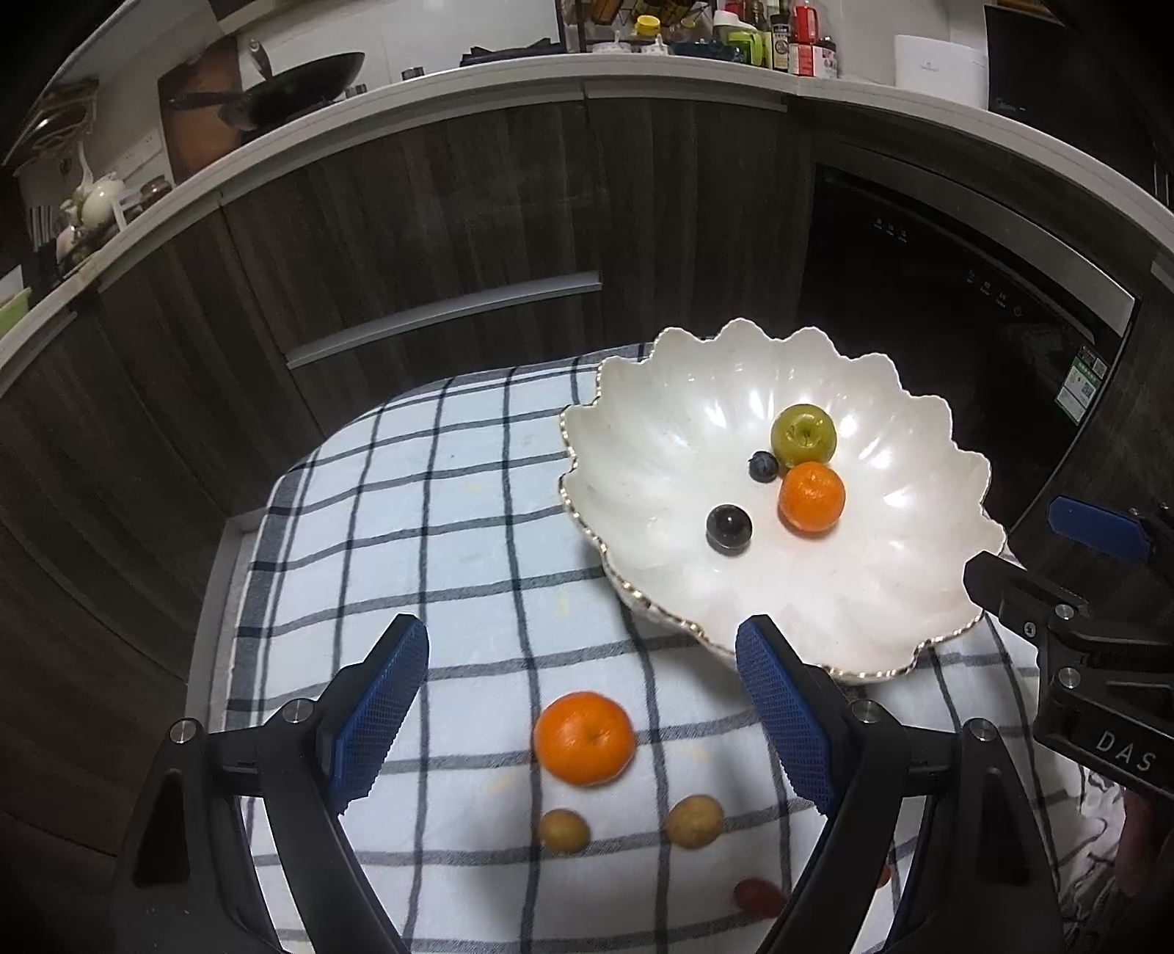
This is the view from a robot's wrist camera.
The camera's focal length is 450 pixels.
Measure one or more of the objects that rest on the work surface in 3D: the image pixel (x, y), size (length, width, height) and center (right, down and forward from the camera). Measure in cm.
- small yellow-brown fruit: [563, 831]; [2.3, 2.1, 1.9]; [-0.9, 16.3, 15.9] cm

